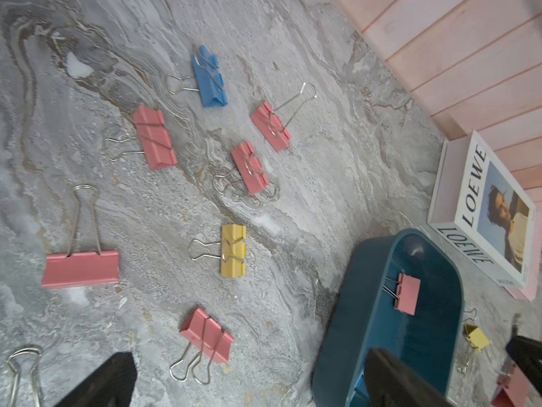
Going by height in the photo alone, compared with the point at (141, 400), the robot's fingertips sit higher.
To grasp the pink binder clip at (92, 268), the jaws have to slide left.
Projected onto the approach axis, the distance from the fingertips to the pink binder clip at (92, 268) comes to 0.098 metres.
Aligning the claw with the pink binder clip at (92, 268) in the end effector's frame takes 0.127 metres to the left and 0.034 metres down.
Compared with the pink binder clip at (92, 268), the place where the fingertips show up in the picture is lower.
